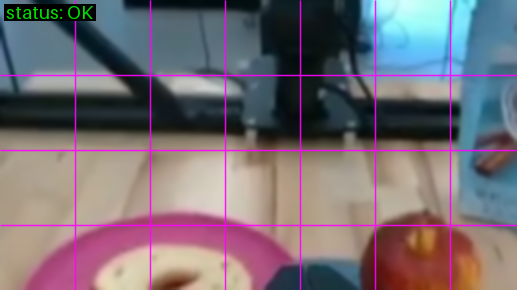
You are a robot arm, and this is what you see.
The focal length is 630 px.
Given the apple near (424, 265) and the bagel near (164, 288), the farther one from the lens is the bagel.
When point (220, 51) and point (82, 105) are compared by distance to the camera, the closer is point (82, 105).
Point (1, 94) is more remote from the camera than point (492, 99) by twenty-two centimetres.
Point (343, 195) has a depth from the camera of fifty-nine centimetres.
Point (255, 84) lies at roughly seventy-six centimetres from the camera.
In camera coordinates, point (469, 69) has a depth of fifty-two centimetres.
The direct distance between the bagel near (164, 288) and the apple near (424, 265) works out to eighteen centimetres.
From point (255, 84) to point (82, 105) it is twenty centimetres.
